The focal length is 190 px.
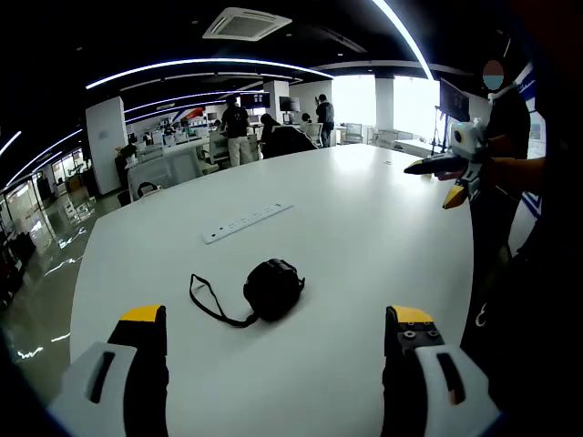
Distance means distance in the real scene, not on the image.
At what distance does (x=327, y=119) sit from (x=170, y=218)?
401.7cm

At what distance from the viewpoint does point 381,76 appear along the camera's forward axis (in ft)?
12.751

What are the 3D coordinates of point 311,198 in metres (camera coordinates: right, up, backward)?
(0.092, 0.074, -0.653)

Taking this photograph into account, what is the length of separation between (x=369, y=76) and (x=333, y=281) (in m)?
6.374

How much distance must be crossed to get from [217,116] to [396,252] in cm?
694.2

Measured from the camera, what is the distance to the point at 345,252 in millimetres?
408

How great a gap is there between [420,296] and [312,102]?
7.068 metres

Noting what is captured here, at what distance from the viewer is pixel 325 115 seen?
3661mm

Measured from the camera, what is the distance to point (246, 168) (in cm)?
102.8

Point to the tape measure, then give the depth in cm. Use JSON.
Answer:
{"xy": [271, 287], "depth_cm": 25.2}

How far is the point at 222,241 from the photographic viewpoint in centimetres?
45.9

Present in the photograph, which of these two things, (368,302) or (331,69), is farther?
(331,69)

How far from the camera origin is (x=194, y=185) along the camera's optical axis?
2.794ft

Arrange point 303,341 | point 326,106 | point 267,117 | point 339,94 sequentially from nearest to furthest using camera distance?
point 303,341
point 267,117
point 326,106
point 339,94

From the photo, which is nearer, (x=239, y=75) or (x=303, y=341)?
(x=303, y=341)

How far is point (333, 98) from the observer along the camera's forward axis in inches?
208.05

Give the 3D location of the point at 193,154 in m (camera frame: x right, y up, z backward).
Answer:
(-0.547, 0.396, -1.009)

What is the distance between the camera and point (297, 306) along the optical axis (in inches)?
11.74
